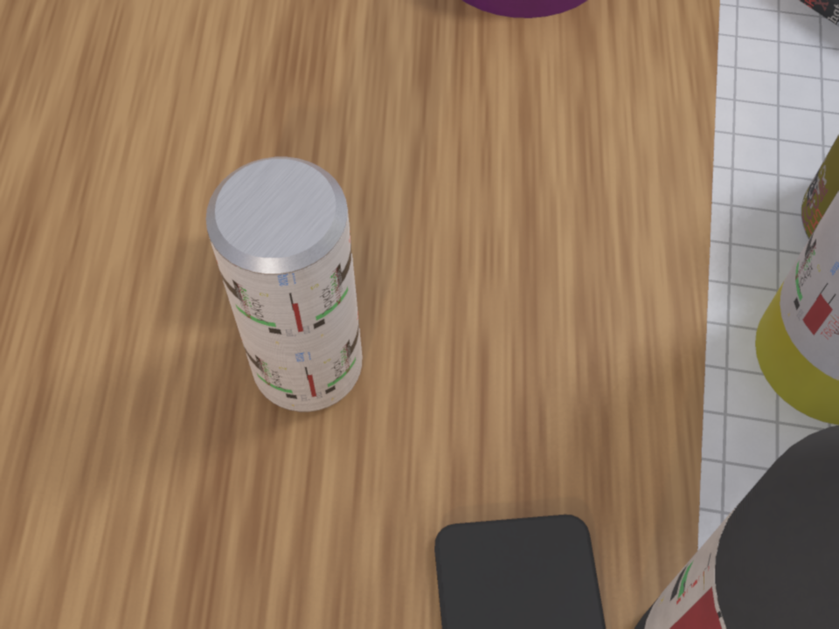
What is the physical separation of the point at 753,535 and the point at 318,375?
0.751ft

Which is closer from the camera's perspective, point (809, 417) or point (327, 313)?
point (327, 313)

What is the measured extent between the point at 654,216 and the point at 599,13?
0.146 m

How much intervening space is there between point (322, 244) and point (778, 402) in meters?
0.246

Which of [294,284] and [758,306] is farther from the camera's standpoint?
[758,306]

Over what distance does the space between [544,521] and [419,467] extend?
0.063 m

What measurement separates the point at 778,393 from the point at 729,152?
0.476 ft

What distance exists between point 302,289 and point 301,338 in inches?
1.49

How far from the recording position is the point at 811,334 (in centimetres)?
44.8

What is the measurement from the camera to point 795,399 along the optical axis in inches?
19.15

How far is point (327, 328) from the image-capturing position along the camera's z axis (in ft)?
1.393

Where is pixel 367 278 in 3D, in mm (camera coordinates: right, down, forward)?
(-26, -18, 526)

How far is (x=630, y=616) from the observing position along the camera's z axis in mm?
445

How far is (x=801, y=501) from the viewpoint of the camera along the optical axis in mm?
258

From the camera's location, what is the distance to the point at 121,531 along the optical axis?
0.462 m

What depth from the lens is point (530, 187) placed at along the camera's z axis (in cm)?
55.4

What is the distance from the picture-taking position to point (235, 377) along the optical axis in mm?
499

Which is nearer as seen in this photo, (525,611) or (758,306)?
(525,611)

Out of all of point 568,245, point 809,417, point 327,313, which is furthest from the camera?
point 568,245

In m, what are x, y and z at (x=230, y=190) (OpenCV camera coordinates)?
(-0.071, -0.047, 0.389)

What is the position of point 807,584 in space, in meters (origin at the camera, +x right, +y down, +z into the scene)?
(0.094, 0.066, 0.252)

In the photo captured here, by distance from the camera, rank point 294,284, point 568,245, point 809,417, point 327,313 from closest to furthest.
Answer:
point 294,284
point 327,313
point 809,417
point 568,245

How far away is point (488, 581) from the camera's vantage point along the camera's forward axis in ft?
1.457
